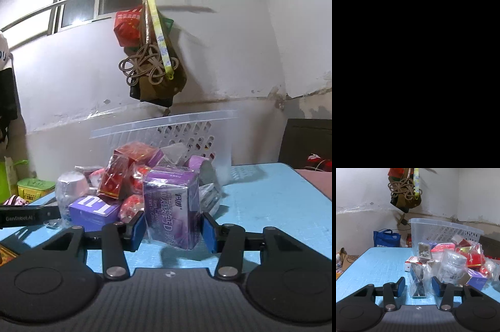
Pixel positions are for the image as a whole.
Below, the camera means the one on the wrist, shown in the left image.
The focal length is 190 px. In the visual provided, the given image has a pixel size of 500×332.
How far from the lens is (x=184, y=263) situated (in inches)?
5.82

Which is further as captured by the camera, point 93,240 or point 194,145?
point 194,145

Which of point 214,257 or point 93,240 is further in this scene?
point 214,257

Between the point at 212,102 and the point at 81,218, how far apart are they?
106.4 centimetres

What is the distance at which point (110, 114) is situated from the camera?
105.7cm

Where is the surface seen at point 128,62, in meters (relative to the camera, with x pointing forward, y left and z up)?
(0.914, 0.208, 0.564)

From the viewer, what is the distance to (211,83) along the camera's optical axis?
106.0 cm

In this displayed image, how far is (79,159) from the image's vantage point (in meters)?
1.089

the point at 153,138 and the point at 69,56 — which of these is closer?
the point at 153,138

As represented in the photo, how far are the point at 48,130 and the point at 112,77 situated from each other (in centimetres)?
52.5

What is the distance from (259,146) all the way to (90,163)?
1.084 meters

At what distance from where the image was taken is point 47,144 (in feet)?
3.465

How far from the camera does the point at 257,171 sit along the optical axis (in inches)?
14.68

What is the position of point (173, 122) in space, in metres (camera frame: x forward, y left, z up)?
(0.292, -0.011, 0.068)

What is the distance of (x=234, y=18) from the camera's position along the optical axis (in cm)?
97.0

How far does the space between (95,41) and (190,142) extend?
3.692 feet

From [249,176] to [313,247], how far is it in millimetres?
240

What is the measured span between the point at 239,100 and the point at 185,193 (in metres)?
1.155

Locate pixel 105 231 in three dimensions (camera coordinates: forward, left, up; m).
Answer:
(0.091, 0.032, -0.033)

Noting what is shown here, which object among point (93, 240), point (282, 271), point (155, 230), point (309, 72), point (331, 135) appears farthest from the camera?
point (309, 72)

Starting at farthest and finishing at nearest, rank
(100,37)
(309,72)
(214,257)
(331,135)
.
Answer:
(100,37)
(309,72)
(331,135)
(214,257)

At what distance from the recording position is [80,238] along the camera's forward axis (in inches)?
3.11

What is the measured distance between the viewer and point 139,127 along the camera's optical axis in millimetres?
307
